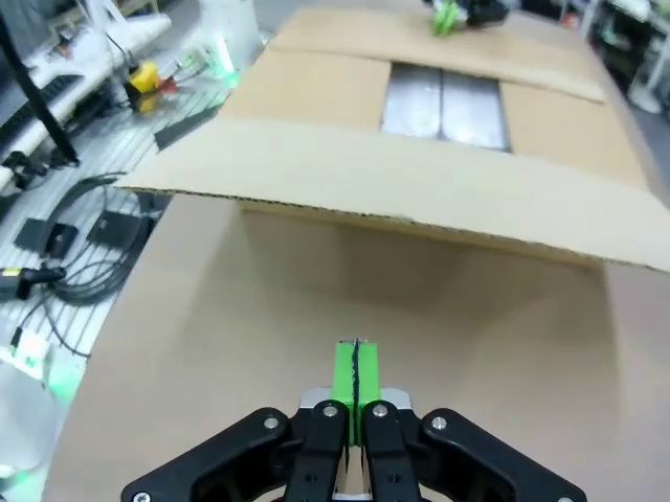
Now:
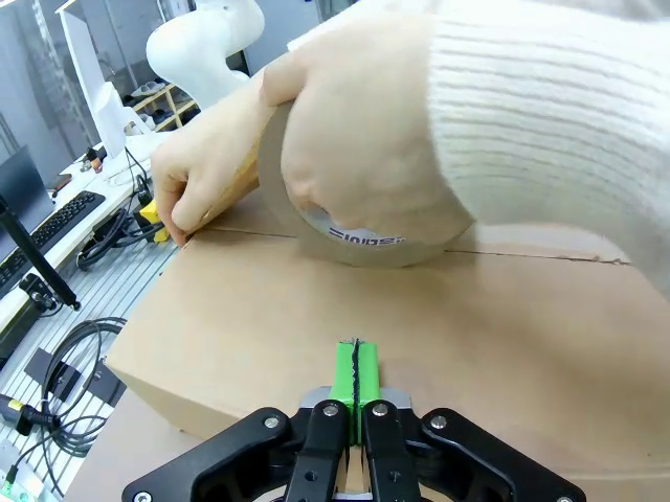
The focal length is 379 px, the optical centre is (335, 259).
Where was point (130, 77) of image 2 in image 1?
out of view
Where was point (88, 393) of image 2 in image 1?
[92, 244]
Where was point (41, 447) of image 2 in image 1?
[42, 307]
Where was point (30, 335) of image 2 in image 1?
[15, 209]
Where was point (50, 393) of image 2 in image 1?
[48, 254]
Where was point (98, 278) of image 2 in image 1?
[85, 147]
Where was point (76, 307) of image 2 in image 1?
[75, 165]
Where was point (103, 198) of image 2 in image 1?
[83, 78]
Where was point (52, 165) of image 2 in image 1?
out of view
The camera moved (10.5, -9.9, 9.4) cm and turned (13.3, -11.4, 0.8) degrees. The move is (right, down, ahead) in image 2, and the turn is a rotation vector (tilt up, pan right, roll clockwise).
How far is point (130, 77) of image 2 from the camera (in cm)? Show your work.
Match in image 1: out of view, so can't triangulate
Depth ~ 242.7 cm
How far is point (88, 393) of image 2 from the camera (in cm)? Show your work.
Match in image 1: (92, 244)
Lens distortion: too large to triangulate
Depth ~ 46.6 cm
